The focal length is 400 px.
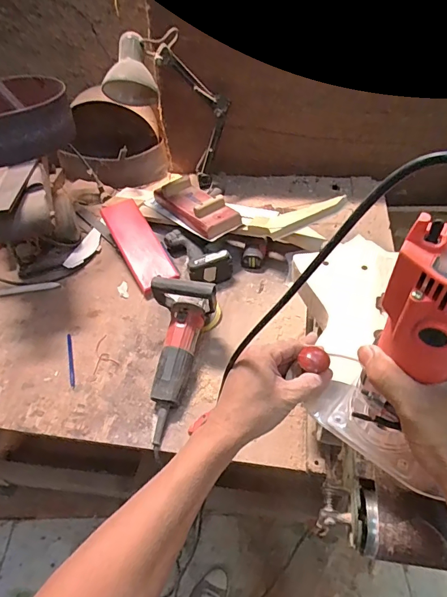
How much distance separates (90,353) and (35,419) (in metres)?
0.163

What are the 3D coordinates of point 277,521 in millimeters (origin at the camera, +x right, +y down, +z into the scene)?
(173, 713, 1283)

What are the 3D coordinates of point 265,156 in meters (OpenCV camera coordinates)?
(0.123, -0.412, 1.168)

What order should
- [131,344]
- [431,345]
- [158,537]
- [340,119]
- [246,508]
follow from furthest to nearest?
[246,508]
[340,119]
[131,344]
[158,537]
[431,345]

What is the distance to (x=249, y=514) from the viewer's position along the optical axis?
4.139 feet

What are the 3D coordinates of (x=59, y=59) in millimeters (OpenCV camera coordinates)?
(-465, -679, 1140)

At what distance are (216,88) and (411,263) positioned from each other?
0.920m

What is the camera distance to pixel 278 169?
3.966 ft

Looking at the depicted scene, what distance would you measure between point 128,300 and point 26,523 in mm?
877

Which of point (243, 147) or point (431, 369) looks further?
point (243, 147)

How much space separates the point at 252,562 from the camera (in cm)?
118.6

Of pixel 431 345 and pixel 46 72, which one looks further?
pixel 46 72

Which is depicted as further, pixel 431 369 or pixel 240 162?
pixel 240 162

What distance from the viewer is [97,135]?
124.3 centimetres

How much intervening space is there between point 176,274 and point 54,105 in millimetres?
437

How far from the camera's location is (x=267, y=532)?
4.145 ft

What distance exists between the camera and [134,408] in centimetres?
76.8

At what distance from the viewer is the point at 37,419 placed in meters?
0.767

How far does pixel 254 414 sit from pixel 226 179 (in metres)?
0.990

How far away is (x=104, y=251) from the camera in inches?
42.27

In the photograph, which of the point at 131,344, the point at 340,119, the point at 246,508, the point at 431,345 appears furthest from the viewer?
the point at 246,508

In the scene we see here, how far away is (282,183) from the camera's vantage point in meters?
1.231

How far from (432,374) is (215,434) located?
195 mm
